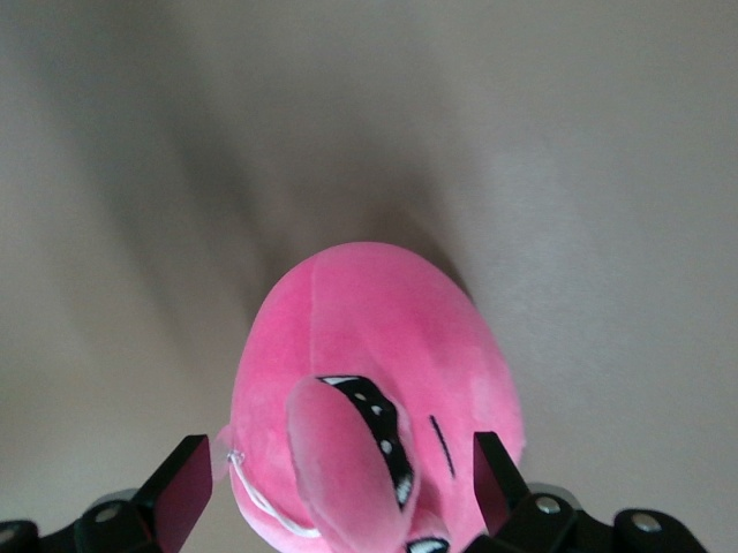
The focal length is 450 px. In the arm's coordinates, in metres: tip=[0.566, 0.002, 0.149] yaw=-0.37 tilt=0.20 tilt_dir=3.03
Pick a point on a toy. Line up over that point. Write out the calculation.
Toy: at (373, 371)
Where the gripper would land: (342, 440)
Error right in the picture ≈ 0.008 m
Error up in the picture ≈ 0.018 m
Picture right, in the arm's axes = (cos(yaw), sin(yaw)) = (cos(-0.37), sin(-0.37)) = (0.932, -0.362)
Picture up, in the arm's axes = (-sin(yaw), cos(yaw)) = (0.362, 0.932)
Move = error right × picture right + error up × picture up = 0.008 × (0.932, -0.362) + 0.018 × (0.362, 0.932) = (0.014, 0.014) m
New position = tip + move = (0.566, 0.002) + (0.014, 0.014) = (0.580, 0.016) m
Distance to move = √(0.014² + 0.014²) = 0.01980 m
Lined up to begin with (within 0.02 m)? 0.01980 < 0.02, so yes
